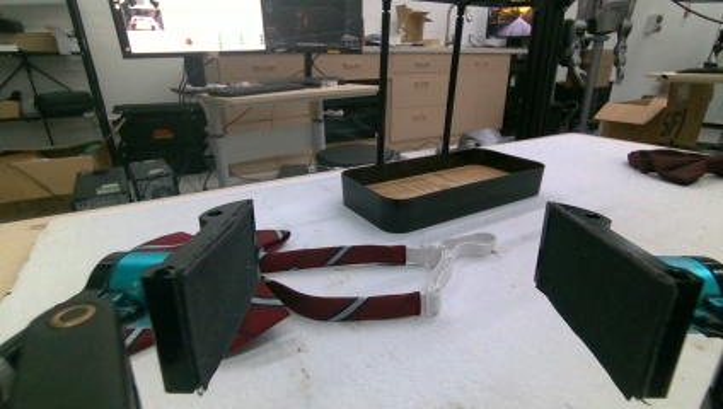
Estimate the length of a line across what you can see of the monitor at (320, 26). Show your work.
True size ≈ 49.2 cm
Edges: (266, 26), (362, 26)
Size in pixels = 362 − 266 = 96 px
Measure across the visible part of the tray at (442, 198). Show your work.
True size ≈ 19.9 cm
Edges: (345, 205), (541, 174)
Size in pixels = √((541 − 345)² + (205 − 174)²) = 198 px
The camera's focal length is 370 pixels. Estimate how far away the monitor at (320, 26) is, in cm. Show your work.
Distance from the camera = focal length × true size ÷ size in pixels = 370 × 49.2 ÷ 96 = 189.6 cm
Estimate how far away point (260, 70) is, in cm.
239.8
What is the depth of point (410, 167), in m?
0.413
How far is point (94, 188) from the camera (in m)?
1.294
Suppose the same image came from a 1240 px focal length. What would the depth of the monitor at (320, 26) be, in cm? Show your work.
Distance from the camera = focal length × true size ÷ size in pixels = 1240 × 49.2 ÷ 96 = 635.5 cm
